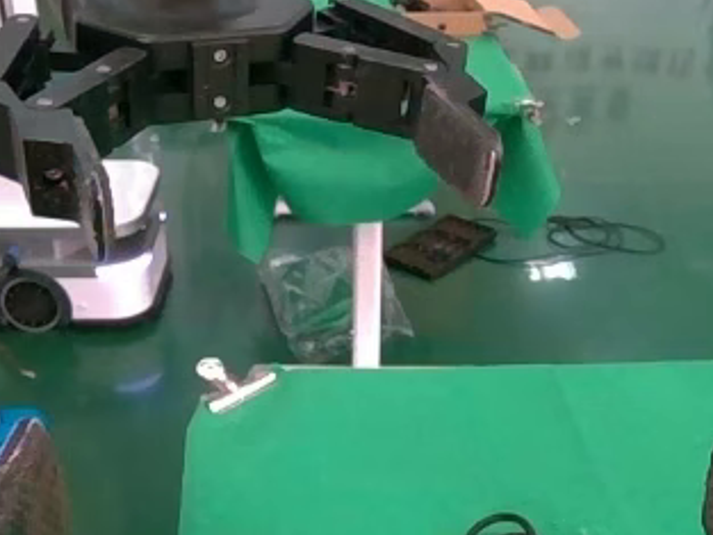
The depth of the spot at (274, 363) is 2.43 m.
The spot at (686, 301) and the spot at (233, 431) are 2.02 m apart.
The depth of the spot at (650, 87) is 4.08 m.
